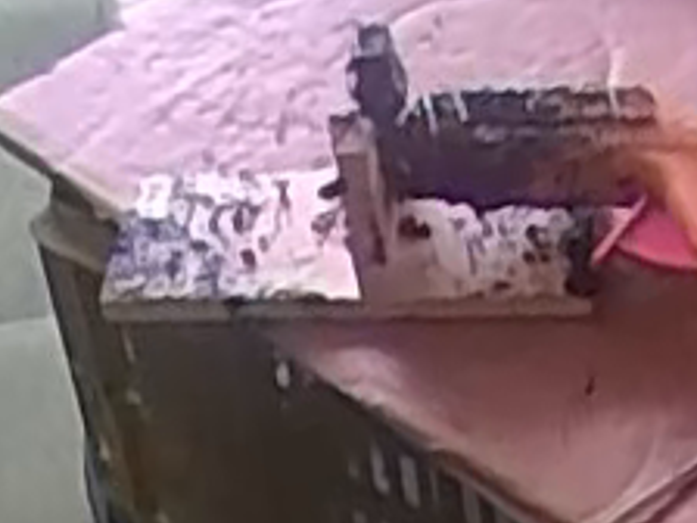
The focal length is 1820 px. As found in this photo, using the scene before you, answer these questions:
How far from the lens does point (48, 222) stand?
0.832 metres

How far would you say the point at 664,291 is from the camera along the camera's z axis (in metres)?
0.724

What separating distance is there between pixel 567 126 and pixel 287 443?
275 millimetres

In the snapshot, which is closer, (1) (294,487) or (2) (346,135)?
(2) (346,135)

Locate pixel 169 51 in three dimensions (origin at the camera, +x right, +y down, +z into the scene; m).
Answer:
(-0.084, -0.099, 0.874)

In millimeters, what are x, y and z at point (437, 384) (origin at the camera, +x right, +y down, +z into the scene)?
(34, 47, 690)

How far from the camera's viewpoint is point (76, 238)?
0.835 m

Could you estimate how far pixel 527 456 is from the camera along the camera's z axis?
668 mm

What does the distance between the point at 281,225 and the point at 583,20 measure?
0.202 m

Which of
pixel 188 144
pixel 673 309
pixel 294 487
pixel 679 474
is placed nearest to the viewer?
pixel 679 474

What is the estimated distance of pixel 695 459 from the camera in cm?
65.8

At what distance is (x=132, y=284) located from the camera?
751mm

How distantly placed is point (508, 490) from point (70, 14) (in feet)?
2.899

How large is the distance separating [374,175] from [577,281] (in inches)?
3.79

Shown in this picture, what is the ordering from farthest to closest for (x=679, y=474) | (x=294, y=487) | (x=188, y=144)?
1. (x=294, y=487)
2. (x=188, y=144)
3. (x=679, y=474)

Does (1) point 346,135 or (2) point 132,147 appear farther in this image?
(2) point 132,147

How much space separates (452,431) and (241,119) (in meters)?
0.230

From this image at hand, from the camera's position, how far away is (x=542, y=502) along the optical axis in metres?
0.651

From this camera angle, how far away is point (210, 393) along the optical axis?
89.6 cm

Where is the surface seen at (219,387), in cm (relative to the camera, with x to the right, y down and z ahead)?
(-6.2, 6.1, 89.1)

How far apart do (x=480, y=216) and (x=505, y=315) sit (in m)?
0.051

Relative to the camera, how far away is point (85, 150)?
0.836 meters

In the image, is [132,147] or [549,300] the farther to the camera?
[132,147]
